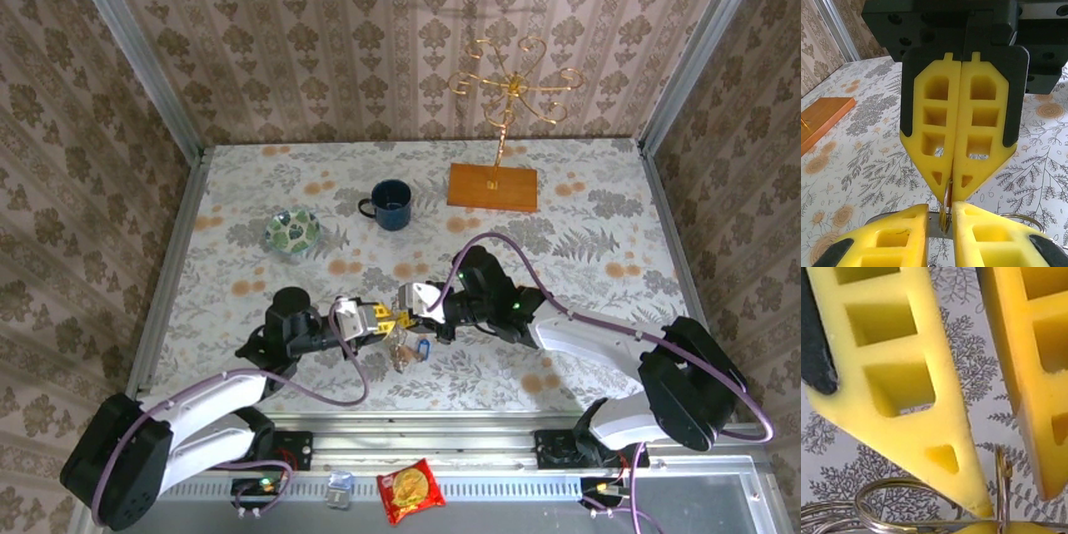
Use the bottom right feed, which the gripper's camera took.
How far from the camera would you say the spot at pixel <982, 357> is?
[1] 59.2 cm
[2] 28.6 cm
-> [2] 28.6 cm
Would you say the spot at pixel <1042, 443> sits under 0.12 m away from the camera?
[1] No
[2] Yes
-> [2] Yes
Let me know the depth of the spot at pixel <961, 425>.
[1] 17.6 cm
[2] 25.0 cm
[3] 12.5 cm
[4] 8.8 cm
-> [4] 8.8 cm
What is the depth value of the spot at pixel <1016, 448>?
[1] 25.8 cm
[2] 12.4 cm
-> [1] 25.8 cm
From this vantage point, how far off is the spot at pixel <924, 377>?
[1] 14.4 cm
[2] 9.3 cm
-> [2] 9.3 cm
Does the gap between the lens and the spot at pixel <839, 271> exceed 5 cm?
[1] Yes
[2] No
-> [1] Yes
